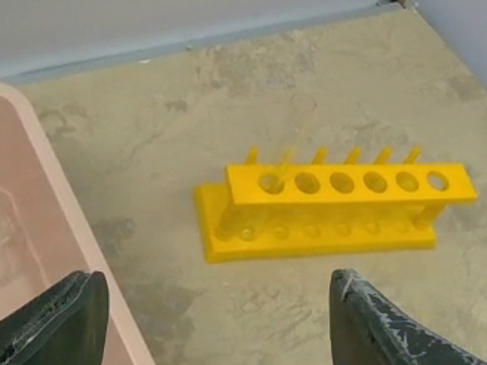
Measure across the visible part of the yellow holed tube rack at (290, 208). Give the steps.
True size ≈ 24.9 cm
Opposite edges: (197, 208), (474, 190)
Size in pixels = √((474 − 197)² + (208 − 190)²) = 278 px
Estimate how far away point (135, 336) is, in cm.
35.7
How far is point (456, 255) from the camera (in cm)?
64.2
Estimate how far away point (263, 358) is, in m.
0.53
